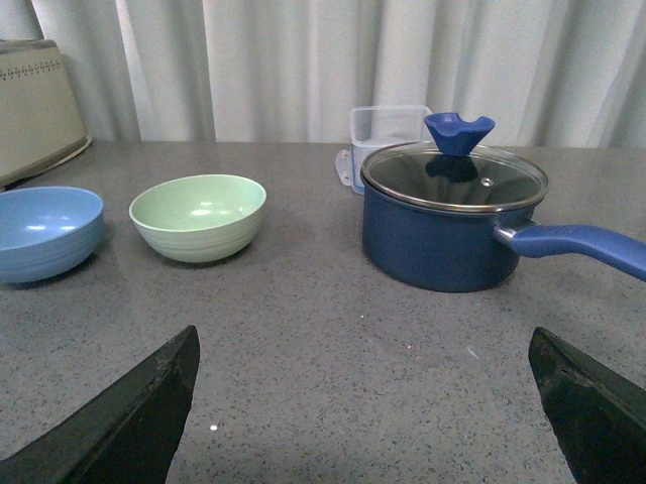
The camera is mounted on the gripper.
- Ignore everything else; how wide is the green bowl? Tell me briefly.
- The green bowl has a width of 115 mm.
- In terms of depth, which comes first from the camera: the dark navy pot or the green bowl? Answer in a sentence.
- Of the two, the dark navy pot and the green bowl, the one nearest the camera is the dark navy pot.
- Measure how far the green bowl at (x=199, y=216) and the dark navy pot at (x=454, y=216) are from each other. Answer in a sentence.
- From the green bowl to the dark navy pot it is 290 mm.
